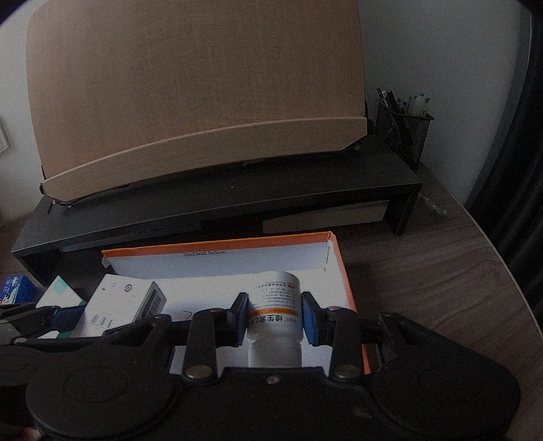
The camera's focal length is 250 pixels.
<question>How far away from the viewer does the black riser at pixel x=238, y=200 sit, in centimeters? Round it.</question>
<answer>approx. 21 cm</answer>
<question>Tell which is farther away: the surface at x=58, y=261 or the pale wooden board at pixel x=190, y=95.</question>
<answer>the surface at x=58, y=261</answer>
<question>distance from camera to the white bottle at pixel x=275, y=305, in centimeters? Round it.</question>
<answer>approx. 12 cm</answer>
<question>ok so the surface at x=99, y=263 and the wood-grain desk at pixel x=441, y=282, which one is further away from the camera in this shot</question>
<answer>the surface at x=99, y=263</answer>
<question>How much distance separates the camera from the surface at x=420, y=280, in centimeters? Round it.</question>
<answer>approx. 23 cm</answer>
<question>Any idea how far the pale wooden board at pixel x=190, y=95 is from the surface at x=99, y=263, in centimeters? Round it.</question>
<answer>approx. 23 cm</answer>
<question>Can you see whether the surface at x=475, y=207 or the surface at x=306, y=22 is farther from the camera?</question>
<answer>the surface at x=475, y=207</answer>
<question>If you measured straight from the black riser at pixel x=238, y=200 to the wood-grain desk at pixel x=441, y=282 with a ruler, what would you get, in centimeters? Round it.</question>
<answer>approx. 23 cm</answer>
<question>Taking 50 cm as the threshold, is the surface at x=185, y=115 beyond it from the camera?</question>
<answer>no</answer>
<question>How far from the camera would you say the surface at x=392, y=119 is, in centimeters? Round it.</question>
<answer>approx. 32 cm</answer>
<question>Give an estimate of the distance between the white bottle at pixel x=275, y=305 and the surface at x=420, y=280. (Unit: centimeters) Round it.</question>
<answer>approx. 19 cm</answer>
